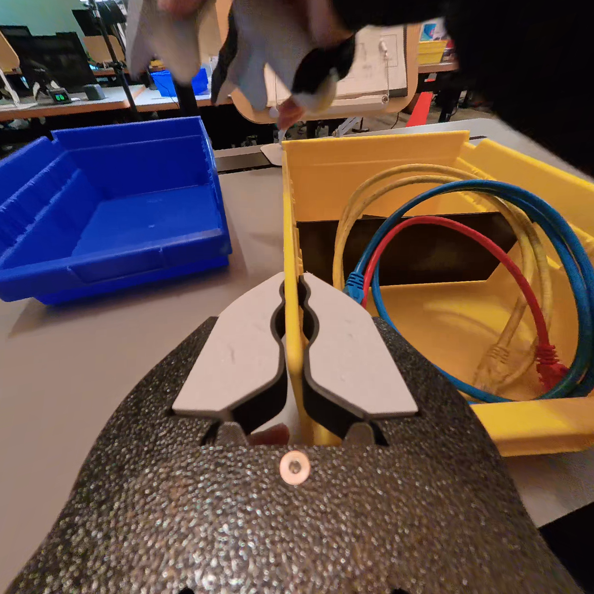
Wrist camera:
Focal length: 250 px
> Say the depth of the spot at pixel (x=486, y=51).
~10 centimetres
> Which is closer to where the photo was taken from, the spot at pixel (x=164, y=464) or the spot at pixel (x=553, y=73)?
the spot at pixel (x=164, y=464)
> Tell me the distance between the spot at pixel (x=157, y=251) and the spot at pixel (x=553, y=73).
~27 centimetres
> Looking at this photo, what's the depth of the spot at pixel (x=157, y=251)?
~23 centimetres
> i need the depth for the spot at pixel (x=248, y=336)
~9 centimetres
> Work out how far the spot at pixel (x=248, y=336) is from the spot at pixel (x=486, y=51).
~15 centimetres
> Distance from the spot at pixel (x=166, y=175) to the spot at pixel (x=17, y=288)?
~30 centimetres
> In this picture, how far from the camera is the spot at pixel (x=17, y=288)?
~22 centimetres
